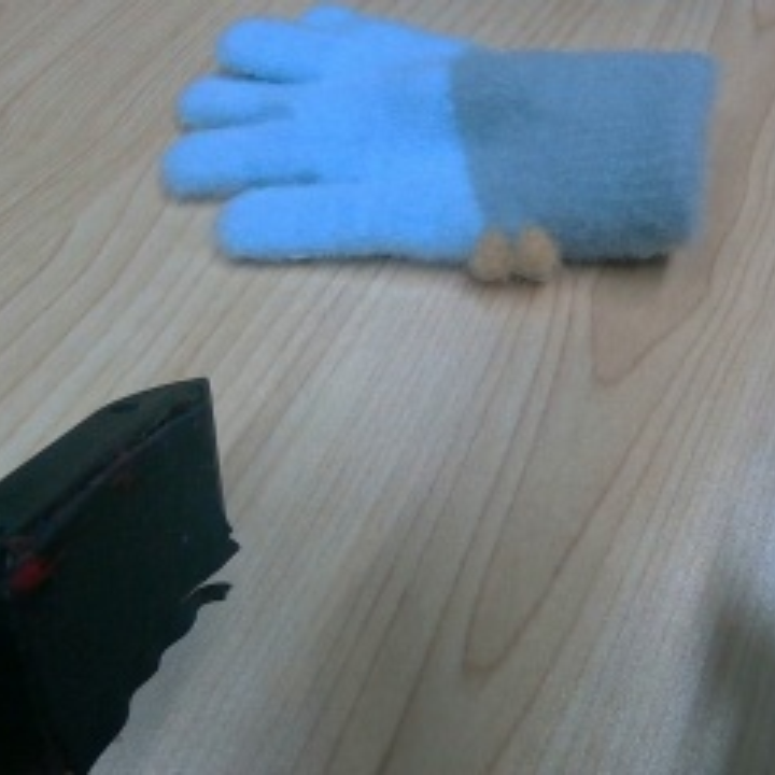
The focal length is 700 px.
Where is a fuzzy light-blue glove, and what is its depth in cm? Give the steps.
Location: (389, 140)
Endpoints: (188, 134), (705, 134)
Apparent size = 705 - 188 = 517 px
Physical size ≈ 12.1 cm
Depth = focal length × physical size / apparent size = 700 × 12.1 / 517 = 16.4 cm
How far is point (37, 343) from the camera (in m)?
0.148
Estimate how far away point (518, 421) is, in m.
0.133
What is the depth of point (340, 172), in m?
0.159
